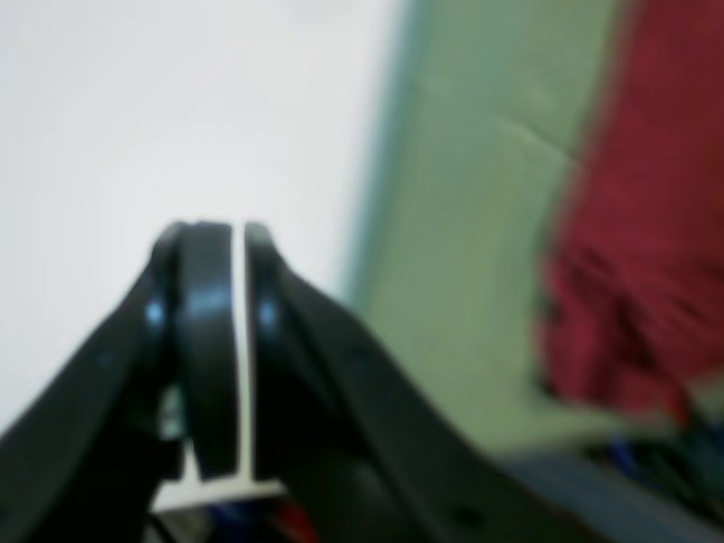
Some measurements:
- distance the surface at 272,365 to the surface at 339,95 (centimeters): 23.5
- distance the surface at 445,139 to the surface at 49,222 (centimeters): 22.3
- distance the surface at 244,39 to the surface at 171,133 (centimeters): 5.2
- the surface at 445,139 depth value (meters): 0.364
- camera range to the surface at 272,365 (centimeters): 9.5
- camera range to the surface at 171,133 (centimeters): 25.3
